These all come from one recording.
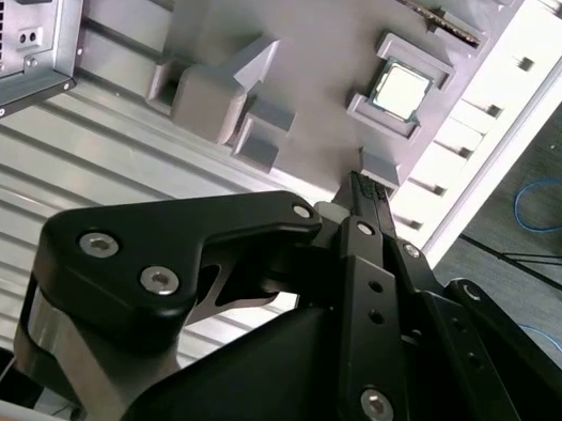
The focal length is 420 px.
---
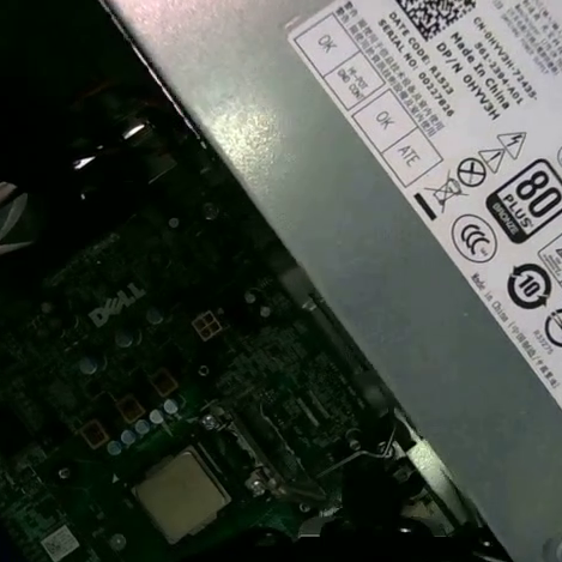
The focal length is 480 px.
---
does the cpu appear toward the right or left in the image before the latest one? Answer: right
